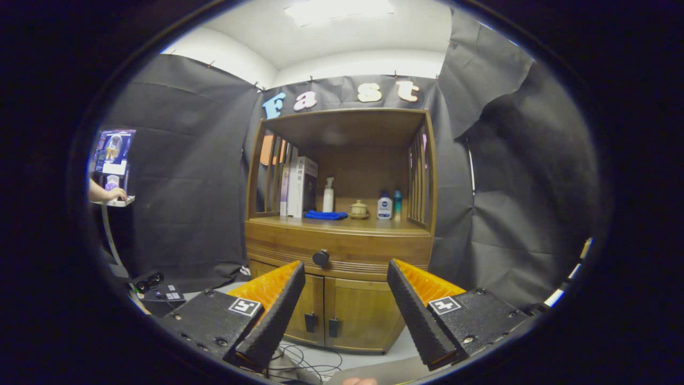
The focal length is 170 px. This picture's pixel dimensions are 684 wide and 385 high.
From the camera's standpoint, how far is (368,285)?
1.290ft

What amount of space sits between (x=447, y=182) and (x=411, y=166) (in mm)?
422

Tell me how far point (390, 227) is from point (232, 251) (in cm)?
130.4

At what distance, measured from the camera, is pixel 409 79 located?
1.071 metres

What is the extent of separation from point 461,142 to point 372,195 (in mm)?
809

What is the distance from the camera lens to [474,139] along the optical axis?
0.834 m

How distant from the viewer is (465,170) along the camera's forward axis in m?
0.913

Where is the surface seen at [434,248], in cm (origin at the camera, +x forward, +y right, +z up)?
(92.6, 54.6, -38.6)

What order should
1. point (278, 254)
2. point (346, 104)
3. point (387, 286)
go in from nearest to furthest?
point (387, 286), point (278, 254), point (346, 104)

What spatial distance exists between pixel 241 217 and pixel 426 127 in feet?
4.687

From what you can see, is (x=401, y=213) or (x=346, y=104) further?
(x=346, y=104)

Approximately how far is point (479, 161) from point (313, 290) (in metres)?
1.149

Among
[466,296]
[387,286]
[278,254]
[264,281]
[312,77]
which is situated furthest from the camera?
[312,77]

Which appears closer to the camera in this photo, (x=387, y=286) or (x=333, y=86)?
(x=387, y=286)

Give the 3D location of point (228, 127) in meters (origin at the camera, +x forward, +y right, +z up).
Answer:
(1.067, -0.987, 0.645)

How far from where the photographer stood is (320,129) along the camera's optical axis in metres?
0.607

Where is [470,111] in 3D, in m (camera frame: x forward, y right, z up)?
(0.743, 0.789, 0.611)

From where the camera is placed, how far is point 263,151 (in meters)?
1.280

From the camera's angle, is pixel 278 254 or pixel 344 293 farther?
pixel 278 254

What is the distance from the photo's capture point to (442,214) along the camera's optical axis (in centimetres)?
93.5

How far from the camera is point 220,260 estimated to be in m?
0.974

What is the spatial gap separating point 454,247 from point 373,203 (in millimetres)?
650

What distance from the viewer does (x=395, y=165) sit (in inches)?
30.01
